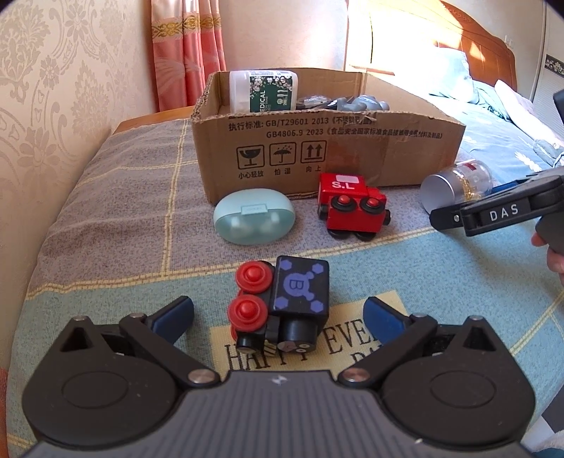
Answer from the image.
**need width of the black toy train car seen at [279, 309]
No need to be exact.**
0.05 m

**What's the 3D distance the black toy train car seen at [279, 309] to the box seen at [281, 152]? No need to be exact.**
0.12 m

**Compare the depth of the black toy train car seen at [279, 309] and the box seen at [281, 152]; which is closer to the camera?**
The black toy train car

